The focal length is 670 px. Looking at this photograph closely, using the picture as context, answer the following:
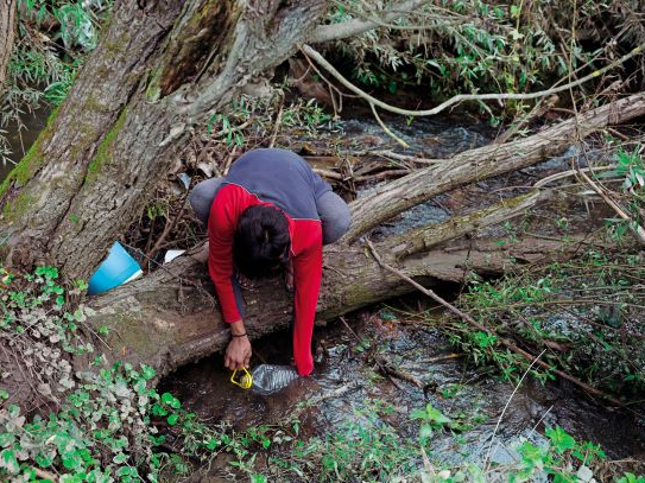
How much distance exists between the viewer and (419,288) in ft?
11.7

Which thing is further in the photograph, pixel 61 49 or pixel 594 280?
pixel 61 49

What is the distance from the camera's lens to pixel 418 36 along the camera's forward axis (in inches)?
222

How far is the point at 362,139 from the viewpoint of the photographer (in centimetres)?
552

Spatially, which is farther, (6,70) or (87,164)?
(6,70)

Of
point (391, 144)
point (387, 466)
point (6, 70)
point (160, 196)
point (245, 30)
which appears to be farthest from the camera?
point (391, 144)

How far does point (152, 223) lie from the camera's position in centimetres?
395

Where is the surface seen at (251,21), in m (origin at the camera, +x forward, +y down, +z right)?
(2.17, -0.71, -0.23)

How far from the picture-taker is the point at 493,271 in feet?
13.0

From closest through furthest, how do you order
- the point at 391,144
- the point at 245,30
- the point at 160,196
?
the point at 245,30 < the point at 160,196 < the point at 391,144

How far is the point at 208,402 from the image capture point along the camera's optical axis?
3.28m

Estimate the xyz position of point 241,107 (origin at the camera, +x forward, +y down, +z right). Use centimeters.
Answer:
(409, -82, -49)

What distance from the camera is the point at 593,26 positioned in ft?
20.6

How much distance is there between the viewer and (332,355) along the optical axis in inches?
144

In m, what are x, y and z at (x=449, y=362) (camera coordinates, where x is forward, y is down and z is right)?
(3.66, 0.66, 0.70)

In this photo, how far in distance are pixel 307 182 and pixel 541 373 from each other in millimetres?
1607

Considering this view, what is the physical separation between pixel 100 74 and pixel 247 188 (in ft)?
2.40

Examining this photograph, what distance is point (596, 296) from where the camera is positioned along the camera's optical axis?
3.43 metres

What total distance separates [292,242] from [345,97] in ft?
12.0

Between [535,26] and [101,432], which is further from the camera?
[535,26]

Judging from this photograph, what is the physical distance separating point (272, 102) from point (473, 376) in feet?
7.96

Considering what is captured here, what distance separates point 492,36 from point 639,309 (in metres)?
2.85

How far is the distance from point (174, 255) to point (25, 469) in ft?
5.56
